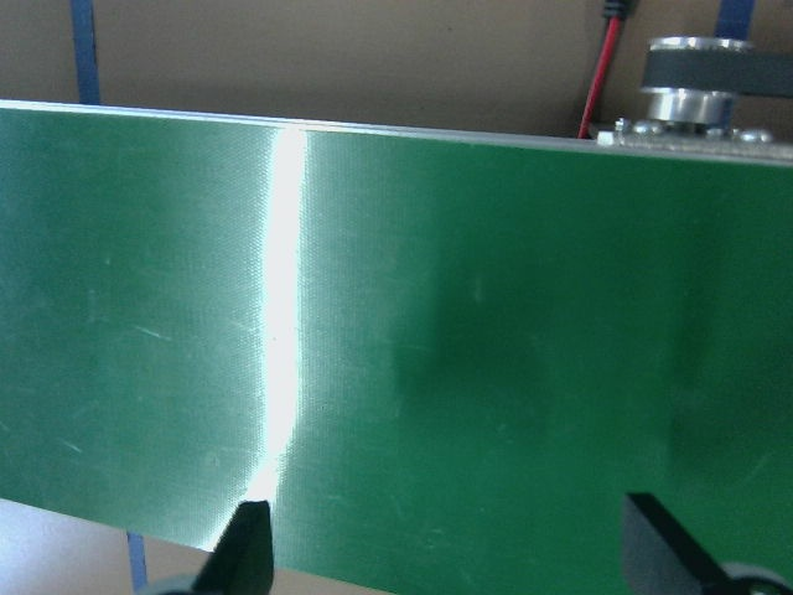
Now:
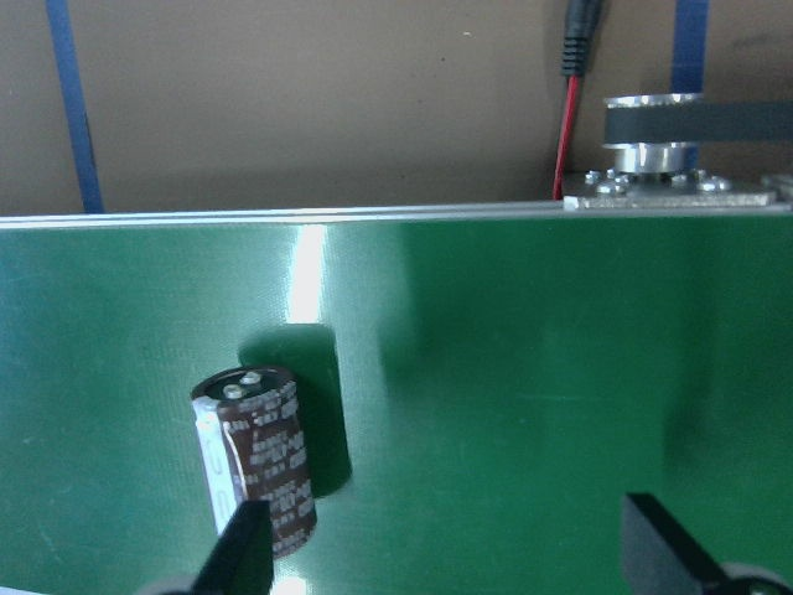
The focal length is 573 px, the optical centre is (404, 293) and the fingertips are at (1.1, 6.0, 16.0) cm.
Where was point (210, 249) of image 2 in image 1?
[213, 151]
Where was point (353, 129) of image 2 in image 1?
[376, 51]
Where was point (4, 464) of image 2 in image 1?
out of view
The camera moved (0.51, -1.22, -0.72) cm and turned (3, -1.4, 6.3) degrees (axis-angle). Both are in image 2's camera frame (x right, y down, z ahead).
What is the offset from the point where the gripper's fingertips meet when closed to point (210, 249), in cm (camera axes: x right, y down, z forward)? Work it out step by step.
Match in image 1: (213, 151)
Lens distortion: small
Corrected for the turn = (213, 151) rotated by (-3, 1.4, -6.3) degrees = (218, 204)
Disparity in y = 204 - 249 = -45 px
Pixels from centre = 204 - 293 = -89 px
Depth = (focal length * move down - pixels from centre * move ahead) / disparity = (573 * (-1.22) - (-89) * (-0.72)) / (-45) = (-699.06 - 64.08) / (-45) = -763.14 / (-45) = 17.0 cm
Right of the camera = (x - centre x) * depth / focal length = (210 - 404) * 17.0 / 573 = -5.8 cm
Down from the camera = (y - centre y) * depth / focal length = (249 - 293) * 17.0 / 573 = -1.3 cm
From the fingertips = (right, down, depth) - fingertips = (-5.8, -1.3, 17.0) - (1.1, 6.0, 16.0) = (-6.9, -7.3, 1.0) cm
If I closed now, would that point be between the fingertips? no
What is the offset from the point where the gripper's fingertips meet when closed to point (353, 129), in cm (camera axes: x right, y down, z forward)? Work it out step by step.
Match in image 1: (376, 51)
Lens distortion: small
Corrected for the turn = (376, 51) rotated by (-3, 1.4, -6.3) degrees = (366, 90)
Disparity in y = 90 - 129 = -39 px
Pixels from centre = 90 - 293 = -203 px
Depth = (focal length * move down - pixels from centre * move ahead) / disparity = (573 * (-1.22) - (-203) * (-0.72)) / (-39) = (-699.06 - 146.16) / (-39) = -845.22 / (-39) = 21.7 cm
Right of the camera = (x - centre x) * depth / focal length = (353 - 404) * 21.7 / 573 = -1.9 cm
Down from the camera = (y - centre y) * depth / focal length = (129 - 293) * 21.7 / 573 = -6.2 cm
From the fingertips = (right, down, depth) - fingertips = (-1.9, -6.2, 21.7) - (1.1, 6.0, 16.0) = (-3.0, -12.2, 5.7) cm
If I closed now, would that point be between the fingertips? no
